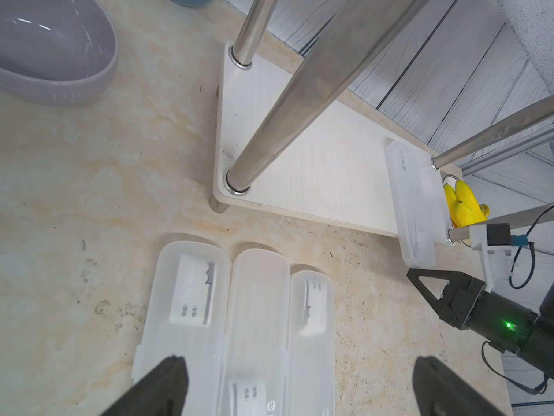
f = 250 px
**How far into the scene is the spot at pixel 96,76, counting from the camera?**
22.8 centimetres.

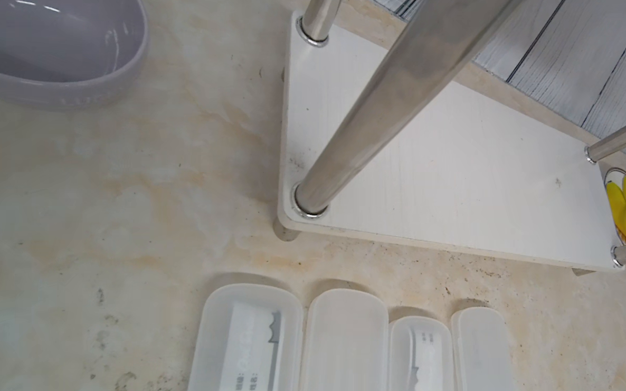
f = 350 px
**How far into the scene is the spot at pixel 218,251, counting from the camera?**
31.0 centimetres.

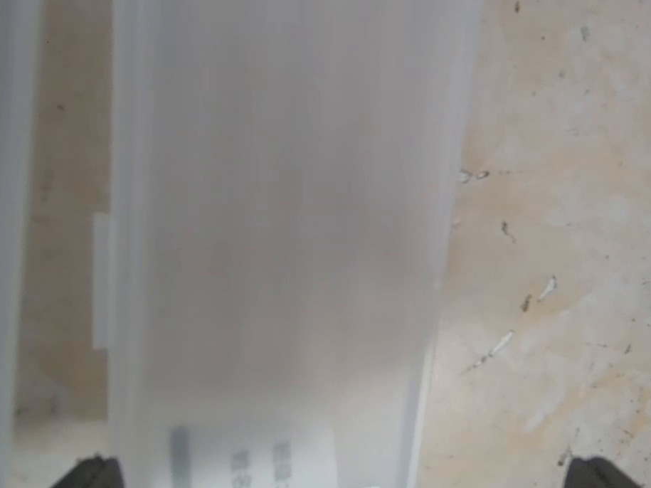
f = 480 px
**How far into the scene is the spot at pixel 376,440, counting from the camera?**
13.4 centimetres.

